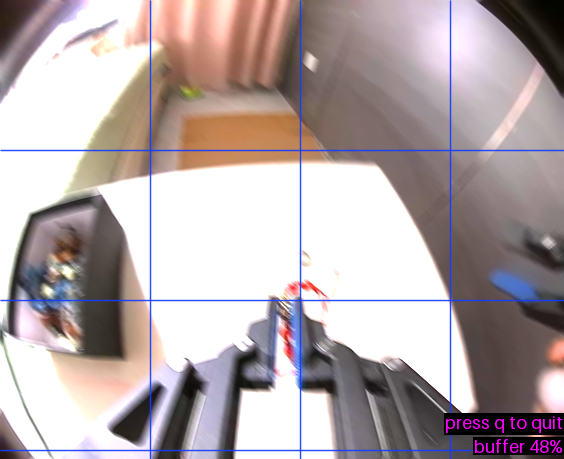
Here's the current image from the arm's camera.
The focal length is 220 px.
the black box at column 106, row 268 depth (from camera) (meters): 0.12
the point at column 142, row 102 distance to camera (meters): 0.53
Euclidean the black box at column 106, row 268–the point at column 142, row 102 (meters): 0.78
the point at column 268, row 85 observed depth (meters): 1.22
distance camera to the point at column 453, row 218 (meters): 0.44
